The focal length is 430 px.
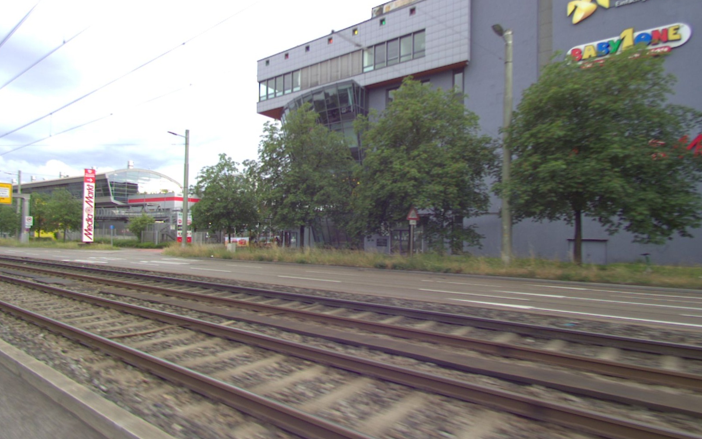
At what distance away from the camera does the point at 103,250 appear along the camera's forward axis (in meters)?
52.3

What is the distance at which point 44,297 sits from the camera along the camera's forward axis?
10.0 metres

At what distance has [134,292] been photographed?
10947 millimetres

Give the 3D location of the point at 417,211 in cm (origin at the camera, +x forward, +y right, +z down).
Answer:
(2208, 334, -40)

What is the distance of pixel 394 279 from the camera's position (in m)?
18.1

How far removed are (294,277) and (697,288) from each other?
13.4 meters

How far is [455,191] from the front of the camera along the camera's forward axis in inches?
816

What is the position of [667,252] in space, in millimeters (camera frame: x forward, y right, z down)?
(27505, 19050, 1909)

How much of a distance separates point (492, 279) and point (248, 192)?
20768 mm

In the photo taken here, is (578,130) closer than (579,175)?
No

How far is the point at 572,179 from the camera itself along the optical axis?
688 inches

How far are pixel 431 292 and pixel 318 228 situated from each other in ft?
51.4

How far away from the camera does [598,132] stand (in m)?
17.5

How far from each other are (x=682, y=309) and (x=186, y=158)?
3851 cm

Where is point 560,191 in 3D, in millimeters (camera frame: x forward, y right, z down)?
(17357, 8106, -1065)

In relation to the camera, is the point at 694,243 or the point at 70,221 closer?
the point at 694,243

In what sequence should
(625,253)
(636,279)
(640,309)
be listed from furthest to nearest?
(625,253), (636,279), (640,309)

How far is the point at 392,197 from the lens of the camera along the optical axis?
76.9 feet

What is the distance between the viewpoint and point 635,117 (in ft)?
60.5

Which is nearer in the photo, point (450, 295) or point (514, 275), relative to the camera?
point (450, 295)

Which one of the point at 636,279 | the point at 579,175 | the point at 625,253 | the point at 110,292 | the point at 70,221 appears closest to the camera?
the point at 110,292

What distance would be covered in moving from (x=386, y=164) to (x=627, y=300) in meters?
13.8

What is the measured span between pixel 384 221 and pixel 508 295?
13874 mm
